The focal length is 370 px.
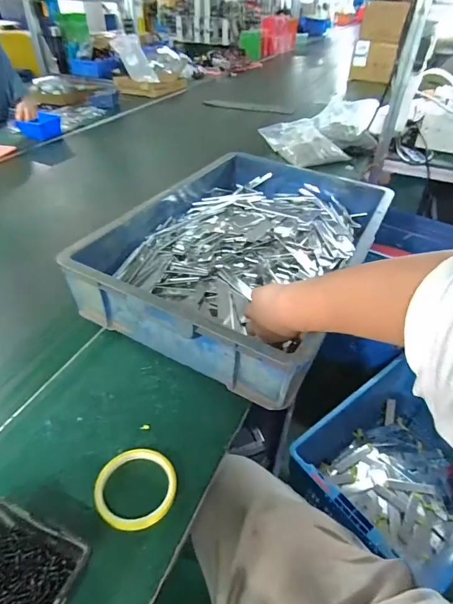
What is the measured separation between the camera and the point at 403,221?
59.57 inches

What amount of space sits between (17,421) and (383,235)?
1521mm

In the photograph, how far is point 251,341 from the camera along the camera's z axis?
1.538 ft

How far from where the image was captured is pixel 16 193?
49.17 inches

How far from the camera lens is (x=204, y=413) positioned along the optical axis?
50.8 cm

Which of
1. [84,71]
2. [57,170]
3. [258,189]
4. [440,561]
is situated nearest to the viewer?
[258,189]

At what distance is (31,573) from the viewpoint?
0.38 m

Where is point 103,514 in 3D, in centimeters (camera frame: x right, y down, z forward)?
(-13.9, 24.0, 42.3)

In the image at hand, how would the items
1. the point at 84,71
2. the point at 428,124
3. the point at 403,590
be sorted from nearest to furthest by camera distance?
the point at 403,590, the point at 428,124, the point at 84,71

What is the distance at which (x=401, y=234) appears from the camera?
155.0 cm

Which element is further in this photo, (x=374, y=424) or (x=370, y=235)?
(x=374, y=424)

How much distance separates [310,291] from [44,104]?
2.33 metres

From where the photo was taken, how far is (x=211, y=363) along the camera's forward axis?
22.33 inches

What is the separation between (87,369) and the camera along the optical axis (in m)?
0.58

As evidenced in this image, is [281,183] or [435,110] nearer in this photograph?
[281,183]

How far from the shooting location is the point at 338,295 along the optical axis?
44.2 cm

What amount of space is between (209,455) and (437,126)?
1.51 m

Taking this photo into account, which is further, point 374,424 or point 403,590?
point 374,424

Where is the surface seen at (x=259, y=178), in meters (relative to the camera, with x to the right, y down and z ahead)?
(0.082, -0.308, 0.926)

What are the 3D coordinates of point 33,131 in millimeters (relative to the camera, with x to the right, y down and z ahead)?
(-755, -664, 1438)

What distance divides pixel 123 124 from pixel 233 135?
592mm

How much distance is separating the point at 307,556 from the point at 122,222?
0.61 meters

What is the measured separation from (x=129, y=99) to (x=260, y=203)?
56.63 inches
